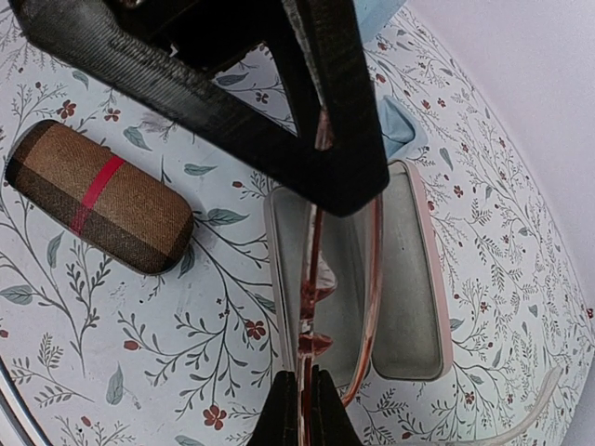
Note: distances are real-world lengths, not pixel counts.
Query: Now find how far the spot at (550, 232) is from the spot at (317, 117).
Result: 549 millimeters
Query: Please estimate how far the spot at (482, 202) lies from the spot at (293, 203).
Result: 270 millimeters
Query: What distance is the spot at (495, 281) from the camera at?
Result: 336 millimeters
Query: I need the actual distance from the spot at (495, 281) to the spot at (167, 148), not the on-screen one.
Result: 388 millimeters
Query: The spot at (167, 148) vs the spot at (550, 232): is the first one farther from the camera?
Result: No
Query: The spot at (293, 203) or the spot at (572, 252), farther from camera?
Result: The spot at (572, 252)
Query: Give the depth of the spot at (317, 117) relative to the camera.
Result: 104 millimeters
